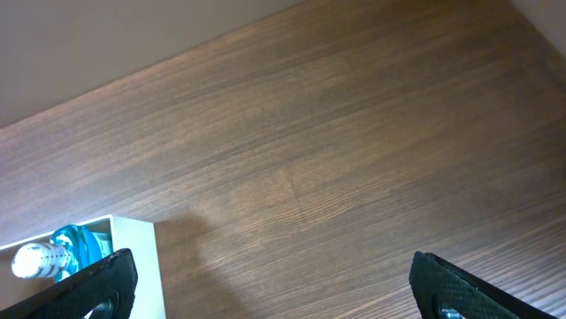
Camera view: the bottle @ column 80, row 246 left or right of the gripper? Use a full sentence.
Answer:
Compared with the jaws, the bottle @ column 80, row 246 is off to the left.
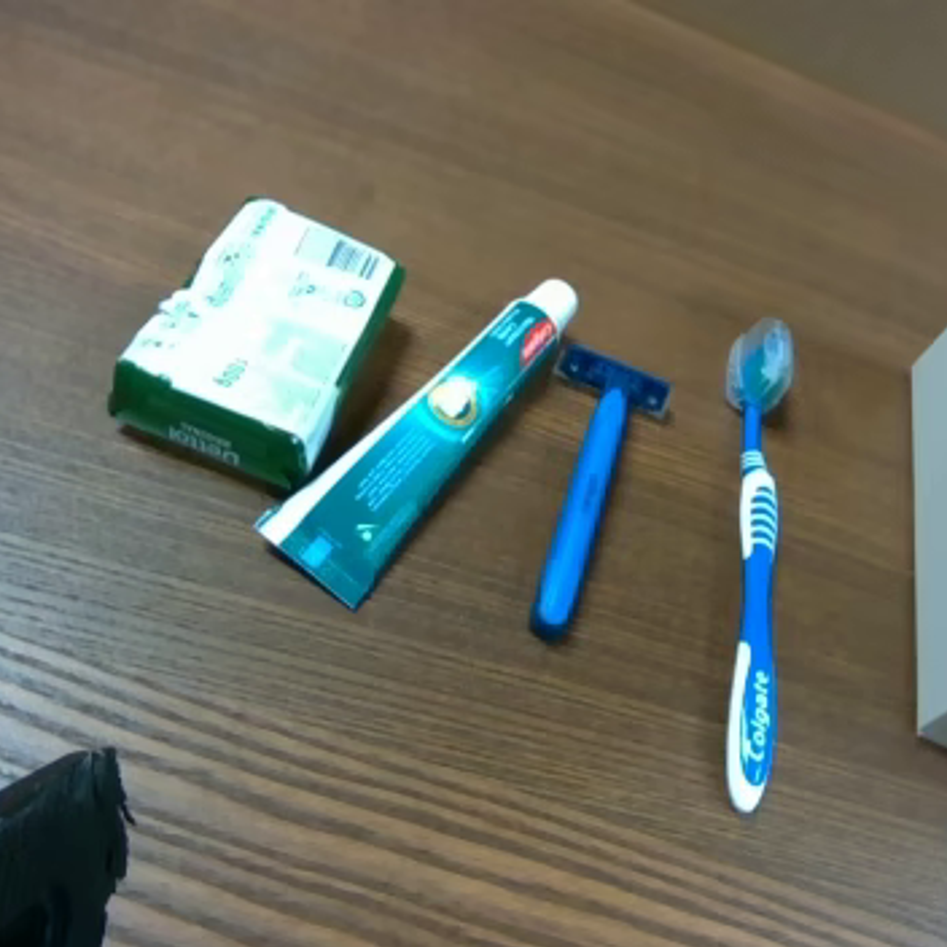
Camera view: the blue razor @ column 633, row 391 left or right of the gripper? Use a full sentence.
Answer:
Compared with the jaws, the blue razor @ column 633, row 391 is off to the right.
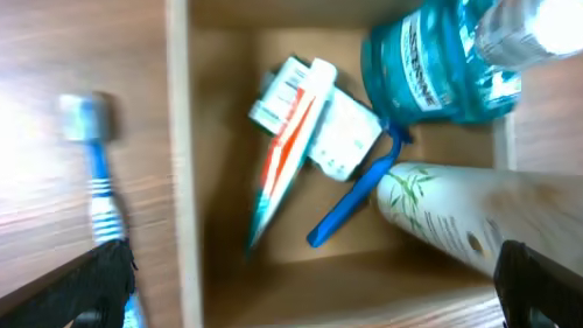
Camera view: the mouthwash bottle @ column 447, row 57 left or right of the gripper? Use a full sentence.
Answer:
Compared with the jaws, the mouthwash bottle @ column 447, row 57 is off to the right.
